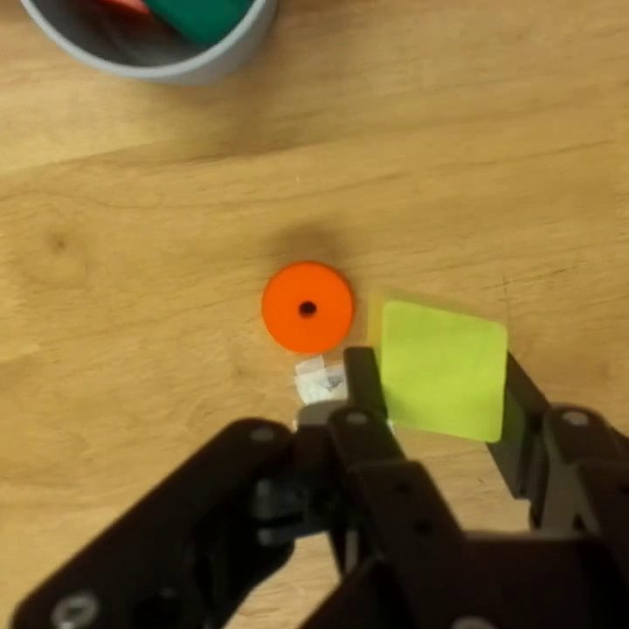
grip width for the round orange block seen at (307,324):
3.8 centimetres
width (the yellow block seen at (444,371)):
3.0 centimetres
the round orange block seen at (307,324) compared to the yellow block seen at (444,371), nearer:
the yellow block
